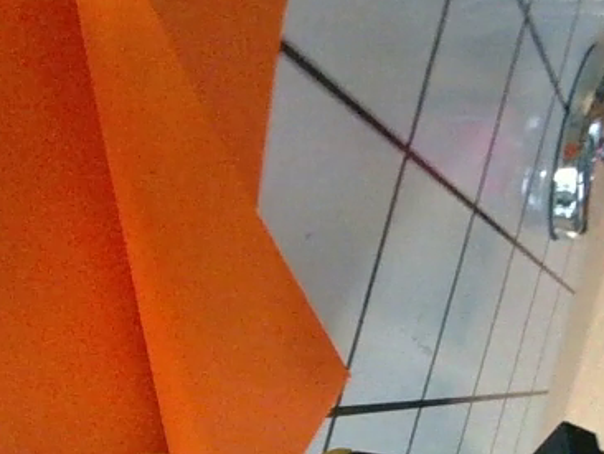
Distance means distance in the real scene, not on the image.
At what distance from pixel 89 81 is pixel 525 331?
45.8cm

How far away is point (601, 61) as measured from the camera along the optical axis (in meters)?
0.482

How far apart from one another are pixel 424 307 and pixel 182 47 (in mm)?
199

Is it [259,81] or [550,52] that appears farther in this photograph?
[550,52]

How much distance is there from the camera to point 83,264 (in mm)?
124

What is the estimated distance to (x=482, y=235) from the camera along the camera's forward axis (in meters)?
0.360

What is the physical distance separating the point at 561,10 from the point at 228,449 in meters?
0.354

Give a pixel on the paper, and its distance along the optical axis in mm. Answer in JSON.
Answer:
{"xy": [38, 213], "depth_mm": 113}

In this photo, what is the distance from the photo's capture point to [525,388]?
56.4cm

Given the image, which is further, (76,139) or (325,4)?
(325,4)

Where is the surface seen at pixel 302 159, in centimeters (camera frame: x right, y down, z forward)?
(0.0, -1.9, 18.8)

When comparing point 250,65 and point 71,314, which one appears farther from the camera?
point 250,65

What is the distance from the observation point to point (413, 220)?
0.884 ft

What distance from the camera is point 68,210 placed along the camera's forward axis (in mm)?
119

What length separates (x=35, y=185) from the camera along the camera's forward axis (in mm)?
112

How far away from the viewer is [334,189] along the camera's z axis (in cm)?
20.8

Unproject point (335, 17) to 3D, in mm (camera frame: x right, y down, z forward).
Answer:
(9, -59, 189)

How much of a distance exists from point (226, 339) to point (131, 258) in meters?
0.028
